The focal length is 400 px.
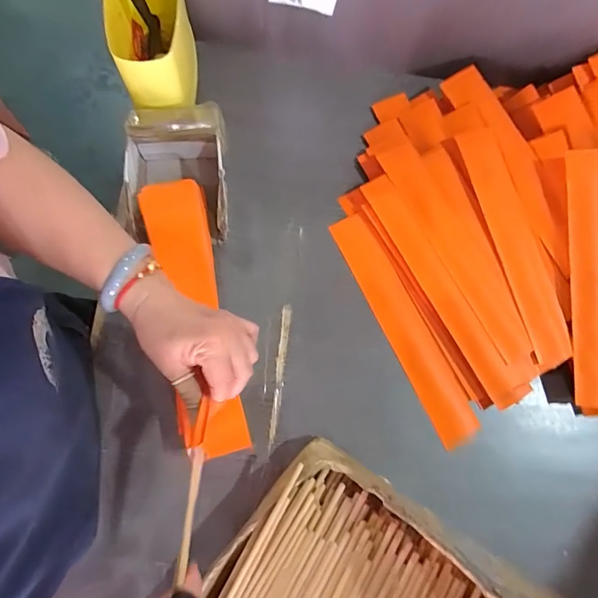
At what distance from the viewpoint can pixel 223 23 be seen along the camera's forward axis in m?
0.502

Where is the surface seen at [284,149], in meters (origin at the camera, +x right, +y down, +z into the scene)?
(-0.018, -0.190, 0.509)

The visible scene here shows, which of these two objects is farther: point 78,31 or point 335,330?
point 78,31

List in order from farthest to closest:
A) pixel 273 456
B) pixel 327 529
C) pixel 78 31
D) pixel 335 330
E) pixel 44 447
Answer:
1. pixel 78 31
2. pixel 335 330
3. pixel 273 456
4. pixel 327 529
5. pixel 44 447

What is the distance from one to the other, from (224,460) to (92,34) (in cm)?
140.2

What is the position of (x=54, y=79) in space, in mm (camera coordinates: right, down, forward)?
(-804, -720, 1316)

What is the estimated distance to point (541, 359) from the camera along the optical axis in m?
0.437

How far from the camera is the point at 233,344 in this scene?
1.108ft

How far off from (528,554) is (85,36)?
1.635 m

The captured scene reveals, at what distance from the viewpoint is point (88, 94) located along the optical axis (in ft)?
4.339

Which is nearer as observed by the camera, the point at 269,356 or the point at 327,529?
the point at 327,529

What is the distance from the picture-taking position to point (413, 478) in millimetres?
423

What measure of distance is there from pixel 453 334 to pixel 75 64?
4.765 ft

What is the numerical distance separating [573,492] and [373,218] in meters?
0.375

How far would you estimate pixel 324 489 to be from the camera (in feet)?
1.254

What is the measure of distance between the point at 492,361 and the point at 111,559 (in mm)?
443

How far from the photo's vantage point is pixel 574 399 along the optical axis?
43.6cm

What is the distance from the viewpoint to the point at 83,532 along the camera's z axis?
1.063 feet

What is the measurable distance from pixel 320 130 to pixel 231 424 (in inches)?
14.79

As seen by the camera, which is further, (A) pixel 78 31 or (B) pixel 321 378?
(A) pixel 78 31

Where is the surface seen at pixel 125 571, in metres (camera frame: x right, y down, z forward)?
(-0.167, 0.263, 0.387)

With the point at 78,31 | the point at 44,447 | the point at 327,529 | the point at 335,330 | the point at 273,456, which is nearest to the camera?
the point at 44,447

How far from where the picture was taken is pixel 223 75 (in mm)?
535
